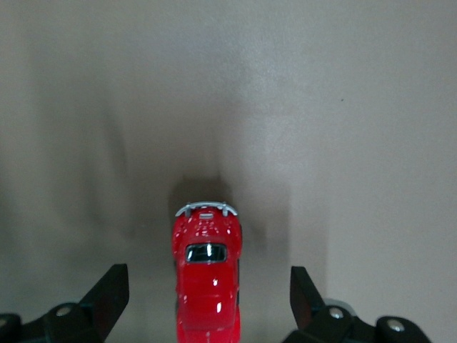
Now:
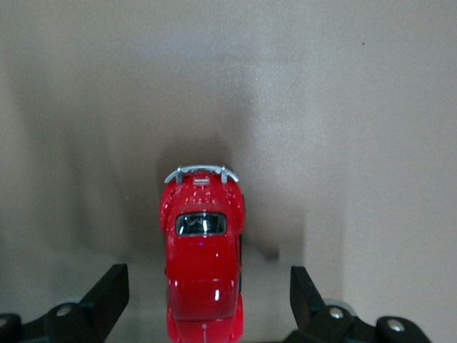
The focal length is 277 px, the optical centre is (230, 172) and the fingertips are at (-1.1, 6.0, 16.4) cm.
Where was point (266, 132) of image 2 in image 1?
[261, 172]
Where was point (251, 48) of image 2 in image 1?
[248, 104]
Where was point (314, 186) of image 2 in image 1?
[301, 215]
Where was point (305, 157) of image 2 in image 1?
[294, 192]
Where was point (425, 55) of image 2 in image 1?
[395, 109]
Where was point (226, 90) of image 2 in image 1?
[227, 138]
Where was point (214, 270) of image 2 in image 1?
[217, 290]
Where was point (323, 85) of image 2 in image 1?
[308, 133]
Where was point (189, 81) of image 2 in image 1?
[193, 129]
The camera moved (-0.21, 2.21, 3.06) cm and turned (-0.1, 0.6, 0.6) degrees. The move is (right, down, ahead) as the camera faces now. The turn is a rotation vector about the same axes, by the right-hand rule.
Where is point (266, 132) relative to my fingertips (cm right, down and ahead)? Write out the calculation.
Same point in image 1: (261, 172)
Lens distortion: small
With the camera's turn undone = (261, 172) rotated by (0.1, -0.6, -0.6) degrees = (258, 171)
Parallax in y = 171 - 132 = 39 px
Pixels from centre = 171 - 172 = -1 px
Depth = (focal length × move down - pixels from centre × move ahead) / parallax = (277 × 2.21 - (-1) × 3.06) / 39 = (612.17 - (-3.06)) / 39 = 615.23 / 39 = 15.8 cm
Right of the camera = (x - centre x) × depth / focal length = (266 - 230) × 15.8 / 277 = 2.1 cm
Down from the camera = (y - centre y) × depth / focal length = (132 - 172) × 15.8 / 277 = -2.3 cm
Offset = (right, down, depth) - fingertips = (2.1, -2.3, 15.8) - (-1.1, 6.0, 16.4) = (3.2, -8.3, -0.6) cm
Between the fingers? no
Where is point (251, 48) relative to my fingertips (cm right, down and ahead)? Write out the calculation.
Same point in image 1: (248, 104)
Lens distortion: small
With the camera's turn undone = (248, 104) rotated by (0.1, -0.6, -0.6) degrees = (244, 103)
Parallax in y = 103 - 48 = 55 px
Pixels from centre = 103 - 172 = -69 px
Depth = (focal length × move down - pixels from centre × move ahead) / parallax = (277 × 2.21 - (-69) × 3.06) / 55 = (612.17 - (-211.14)) / 55 = 823.31 / 55 = 15.0 cm
Right of the camera = (x - centre x) × depth / focal length = (251 - 230) × 15.0 / 277 = 1.1 cm
Down from the camera = (y - centre y) × depth / focal length = (48 - 172) × 15.0 / 277 = -6.7 cm
Offset = (right, down, depth) - fingertips = (1.1, -6.7, 15.0) - (-1.1, 6.0, 16.4) = (2.2, -12.7, -1.4) cm
Between the fingers? no
